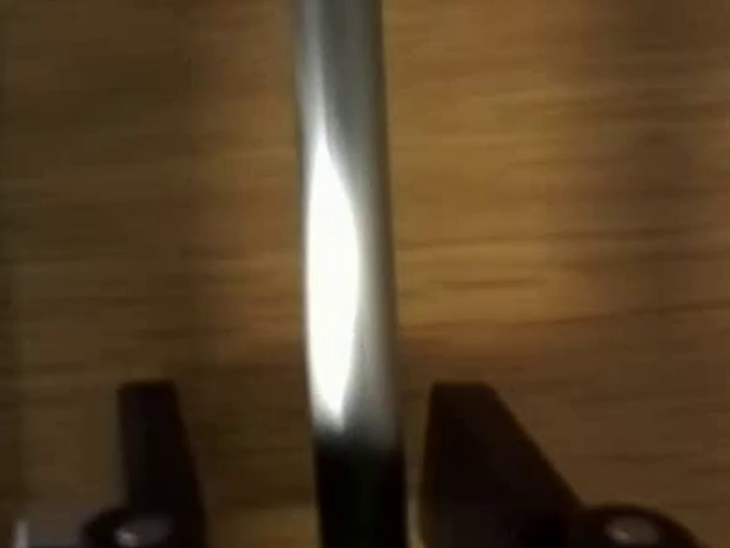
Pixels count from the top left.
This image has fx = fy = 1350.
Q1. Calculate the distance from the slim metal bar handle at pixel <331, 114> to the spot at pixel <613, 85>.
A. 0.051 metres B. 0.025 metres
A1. A. 0.051 metres

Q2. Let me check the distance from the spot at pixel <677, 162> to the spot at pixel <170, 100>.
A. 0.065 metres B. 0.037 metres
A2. A. 0.065 metres

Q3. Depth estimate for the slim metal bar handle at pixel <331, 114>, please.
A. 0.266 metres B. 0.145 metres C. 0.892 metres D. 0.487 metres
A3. B. 0.145 metres

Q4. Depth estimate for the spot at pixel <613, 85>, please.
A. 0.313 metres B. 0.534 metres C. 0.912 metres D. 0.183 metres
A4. D. 0.183 metres

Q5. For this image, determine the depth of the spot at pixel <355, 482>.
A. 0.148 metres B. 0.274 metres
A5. A. 0.148 metres

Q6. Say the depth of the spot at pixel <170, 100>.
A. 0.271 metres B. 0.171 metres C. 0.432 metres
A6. B. 0.171 metres

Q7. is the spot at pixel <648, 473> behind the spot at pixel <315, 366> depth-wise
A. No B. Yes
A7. B. Yes

